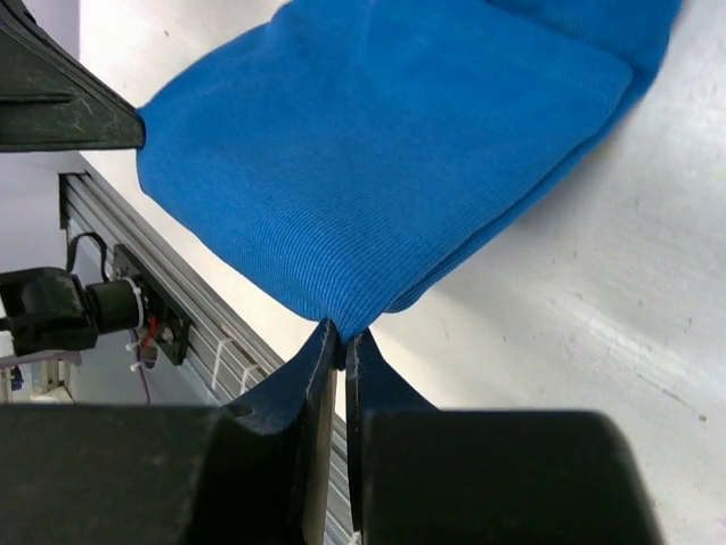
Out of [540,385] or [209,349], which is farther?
[209,349]

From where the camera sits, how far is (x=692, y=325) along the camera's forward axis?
7.15 inches

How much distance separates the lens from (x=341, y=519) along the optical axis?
0.069m

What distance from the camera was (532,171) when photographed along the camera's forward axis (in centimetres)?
16.9

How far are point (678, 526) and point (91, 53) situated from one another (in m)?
0.740

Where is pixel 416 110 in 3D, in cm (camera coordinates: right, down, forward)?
(2.5, -7.4, 20.5)

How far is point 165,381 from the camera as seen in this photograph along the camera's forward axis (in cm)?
56.3

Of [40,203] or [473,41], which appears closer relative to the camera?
[473,41]

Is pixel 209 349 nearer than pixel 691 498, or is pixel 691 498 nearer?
pixel 691 498

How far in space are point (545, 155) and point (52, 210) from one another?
809 millimetres

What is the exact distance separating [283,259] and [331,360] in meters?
0.057

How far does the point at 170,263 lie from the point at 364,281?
0.431 m

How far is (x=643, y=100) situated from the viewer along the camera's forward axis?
0.183 m

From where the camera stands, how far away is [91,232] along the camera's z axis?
67.4 cm

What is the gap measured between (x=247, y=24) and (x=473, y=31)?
0.221 m

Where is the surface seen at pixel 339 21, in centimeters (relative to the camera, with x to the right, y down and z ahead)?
(-1.3, -13.4, 23.8)

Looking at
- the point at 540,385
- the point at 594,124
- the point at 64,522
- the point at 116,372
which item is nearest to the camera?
the point at 64,522

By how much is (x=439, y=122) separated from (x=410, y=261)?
0.281ft

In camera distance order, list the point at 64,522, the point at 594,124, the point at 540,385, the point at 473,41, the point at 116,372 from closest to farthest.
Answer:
the point at 64,522 < the point at 594,124 < the point at 473,41 < the point at 540,385 < the point at 116,372

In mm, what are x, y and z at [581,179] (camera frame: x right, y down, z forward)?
(100, -42, 203)

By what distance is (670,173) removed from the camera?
18.0 cm

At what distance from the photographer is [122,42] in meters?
0.511

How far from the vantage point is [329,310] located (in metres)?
0.135
